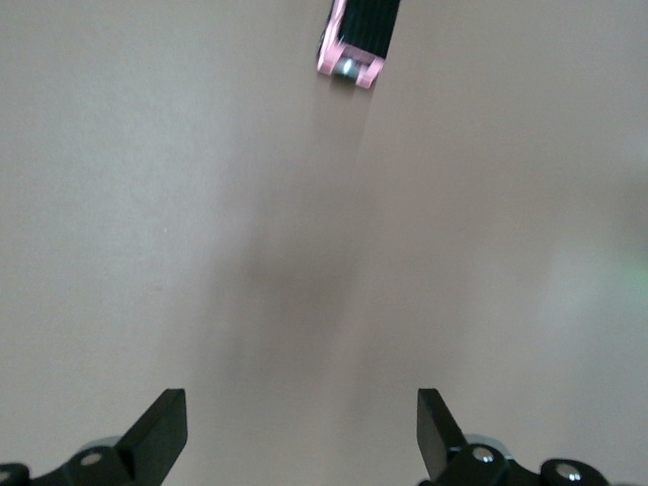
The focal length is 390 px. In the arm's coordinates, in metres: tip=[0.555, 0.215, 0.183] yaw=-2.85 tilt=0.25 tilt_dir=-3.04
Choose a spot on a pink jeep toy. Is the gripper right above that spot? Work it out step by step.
Pink jeep toy: pixel (356, 41)
Spot straight below the gripper: (263, 291)
Gap right in the picture ≈ 0.070 m
Gap up in the picture ≈ 0.195 m
Picture right, in the arm's axes = (cos(yaw), sin(yaw)) = (cos(-2.85), sin(-2.85)) = (-0.958, -0.287)
Picture up, in the arm's axes = (-sin(yaw), cos(yaw)) = (0.287, -0.958)
Move = gap right × picture right + gap up × picture up = 0.070 × (-0.958, -0.287) + 0.195 × (0.287, -0.958) = (-0.011, -0.207) m
Goal = tip + move = (0.555, 0.215) + (-0.011, -0.207) = (0.544, 0.008) m
Distance to move = √((-0.011)² + (-0.207)²) = 0.207 m
Lined up (within 0.02 m)? 0.207 ≥ 0.02, so no
